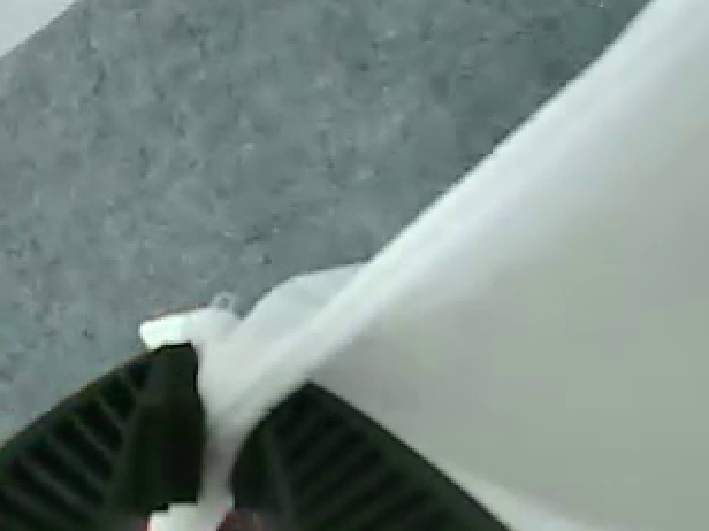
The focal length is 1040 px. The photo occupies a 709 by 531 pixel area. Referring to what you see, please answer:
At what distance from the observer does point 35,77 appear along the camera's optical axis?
1.254 ft

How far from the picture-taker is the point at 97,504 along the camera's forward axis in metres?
0.101

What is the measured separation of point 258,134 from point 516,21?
8.7cm

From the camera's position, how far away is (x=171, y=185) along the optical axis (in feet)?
1.113

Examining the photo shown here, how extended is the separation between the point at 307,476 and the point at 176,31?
0.274m

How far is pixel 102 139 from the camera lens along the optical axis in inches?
14.15

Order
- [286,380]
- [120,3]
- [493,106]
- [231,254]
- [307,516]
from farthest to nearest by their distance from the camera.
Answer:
[120,3]
[231,254]
[493,106]
[286,380]
[307,516]

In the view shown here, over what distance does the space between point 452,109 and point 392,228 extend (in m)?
0.038

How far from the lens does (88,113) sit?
36.5cm

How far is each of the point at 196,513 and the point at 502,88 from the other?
0.194 m

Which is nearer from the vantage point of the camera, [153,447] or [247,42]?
[153,447]

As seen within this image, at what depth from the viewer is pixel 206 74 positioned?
1.127 feet

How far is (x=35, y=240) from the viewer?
363 mm

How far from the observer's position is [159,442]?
11.7 centimetres

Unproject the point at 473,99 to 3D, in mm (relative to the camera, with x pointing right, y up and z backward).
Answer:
(34, 47, -295)

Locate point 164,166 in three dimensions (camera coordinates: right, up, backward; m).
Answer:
(-0.064, 0.033, -0.343)

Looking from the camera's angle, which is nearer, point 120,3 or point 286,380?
point 286,380

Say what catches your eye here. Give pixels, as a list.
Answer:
- white shirt [684, 263]
